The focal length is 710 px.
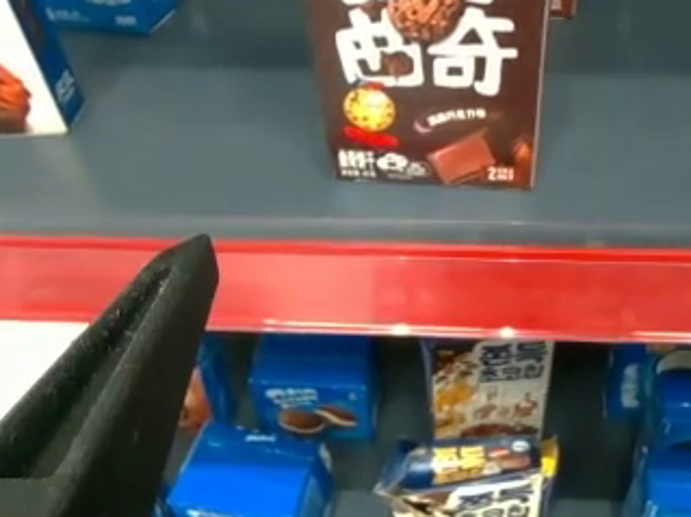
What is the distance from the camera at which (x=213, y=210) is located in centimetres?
31.4

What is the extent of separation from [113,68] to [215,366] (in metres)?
0.332

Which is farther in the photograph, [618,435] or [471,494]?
[618,435]

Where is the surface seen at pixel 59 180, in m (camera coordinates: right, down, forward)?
(-0.128, -0.035, 0.342)

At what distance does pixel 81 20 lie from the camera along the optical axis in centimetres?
44.7

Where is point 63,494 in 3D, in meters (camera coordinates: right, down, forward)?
(-0.030, 0.025, 0.078)

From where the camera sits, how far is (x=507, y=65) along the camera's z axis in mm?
268

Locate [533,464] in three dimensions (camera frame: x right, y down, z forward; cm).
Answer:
(13.3, 14.5, 47.6)

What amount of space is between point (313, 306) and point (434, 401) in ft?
1.125

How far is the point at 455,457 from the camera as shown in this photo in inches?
19.45

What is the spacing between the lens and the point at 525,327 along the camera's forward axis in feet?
0.961

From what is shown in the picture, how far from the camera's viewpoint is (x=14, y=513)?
0.250ft

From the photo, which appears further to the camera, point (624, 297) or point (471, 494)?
point (471, 494)

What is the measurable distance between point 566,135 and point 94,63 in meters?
0.265

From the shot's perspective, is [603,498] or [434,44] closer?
[434,44]

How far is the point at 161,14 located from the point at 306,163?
183 mm

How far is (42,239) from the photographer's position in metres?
0.320

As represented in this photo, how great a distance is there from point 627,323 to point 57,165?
269mm

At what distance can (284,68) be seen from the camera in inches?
15.80

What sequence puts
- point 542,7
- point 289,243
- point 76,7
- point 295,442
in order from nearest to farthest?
point 542,7 → point 289,243 → point 76,7 → point 295,442

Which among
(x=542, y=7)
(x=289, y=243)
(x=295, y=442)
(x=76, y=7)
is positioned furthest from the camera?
(x=295, y=442)

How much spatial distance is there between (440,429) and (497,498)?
15.9 cm

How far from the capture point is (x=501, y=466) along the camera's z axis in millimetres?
483
